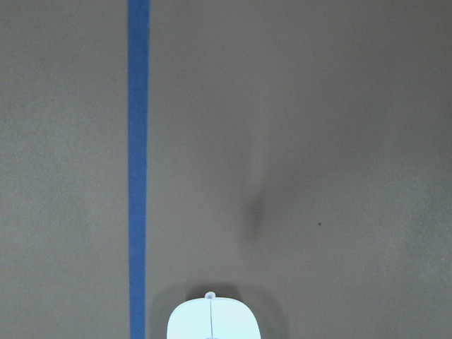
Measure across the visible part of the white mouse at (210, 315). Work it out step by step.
Real span: about 4.9 cm
Edge pixels: (171, 315), (253, 315)
Apparent span = 253 - 171 = 82 px
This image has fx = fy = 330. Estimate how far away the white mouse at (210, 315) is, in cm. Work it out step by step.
Distance = focal length * real span / apparent span = 330 * 4.9 / 82 = 19.7 cm
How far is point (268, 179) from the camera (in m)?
0.177
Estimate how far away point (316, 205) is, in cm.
18.1
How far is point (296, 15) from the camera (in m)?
0.149
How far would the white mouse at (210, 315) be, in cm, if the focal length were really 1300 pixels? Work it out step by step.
Distance = focal length * real span / apparent span = 1300 * 4.9 / 82 = 77.7 cm
